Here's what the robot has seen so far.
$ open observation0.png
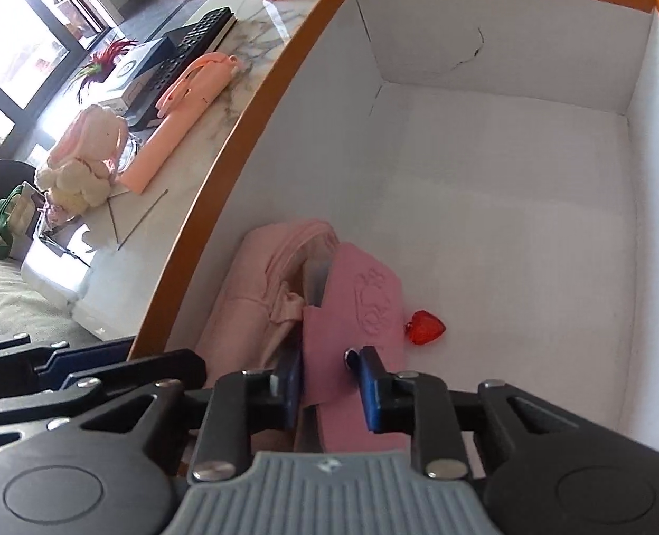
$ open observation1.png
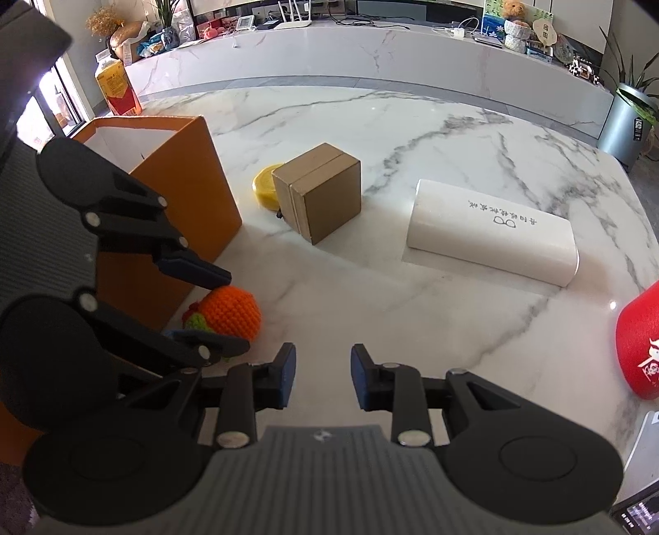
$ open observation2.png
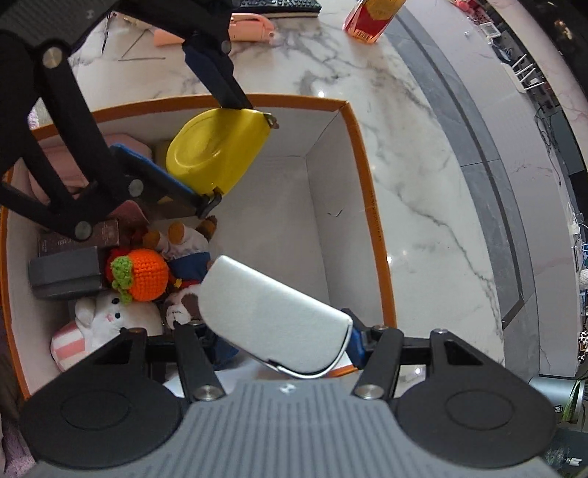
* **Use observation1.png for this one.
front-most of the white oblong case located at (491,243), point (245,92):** the white oblong case located at (491,243)
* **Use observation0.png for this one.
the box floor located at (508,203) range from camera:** 23.0 cm
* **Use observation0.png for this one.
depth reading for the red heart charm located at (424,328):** 21.0 cm
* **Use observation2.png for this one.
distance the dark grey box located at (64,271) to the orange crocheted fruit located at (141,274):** 7.1 cm
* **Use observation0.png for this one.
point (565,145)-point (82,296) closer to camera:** point (565,145)
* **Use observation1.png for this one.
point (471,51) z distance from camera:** 109.1 cm
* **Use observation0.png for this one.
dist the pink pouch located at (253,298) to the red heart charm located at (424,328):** 9.9 cm
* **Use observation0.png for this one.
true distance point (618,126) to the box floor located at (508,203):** 12.0 cm
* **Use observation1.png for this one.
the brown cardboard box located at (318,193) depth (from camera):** 22.5 cm
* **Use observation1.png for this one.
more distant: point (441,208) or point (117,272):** point (441,208)
